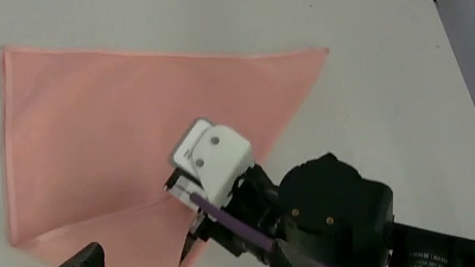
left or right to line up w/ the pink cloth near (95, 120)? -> left
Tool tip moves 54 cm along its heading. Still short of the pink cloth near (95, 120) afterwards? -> no
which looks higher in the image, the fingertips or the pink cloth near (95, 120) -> the pink cloth near (95, 120)
